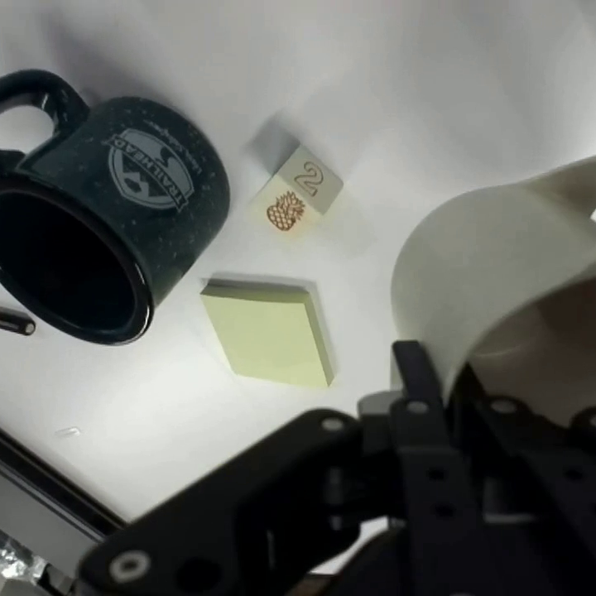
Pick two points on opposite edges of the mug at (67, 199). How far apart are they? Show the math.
Physical size ≈ 12.5 cm
Endpoints: (4, 286), (141, 99)
Apparent size = √((141 - 4)² + (286 - 99)²) = 232 px
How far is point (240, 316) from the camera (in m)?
0.406
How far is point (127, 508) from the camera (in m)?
0.787
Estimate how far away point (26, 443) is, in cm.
76.5
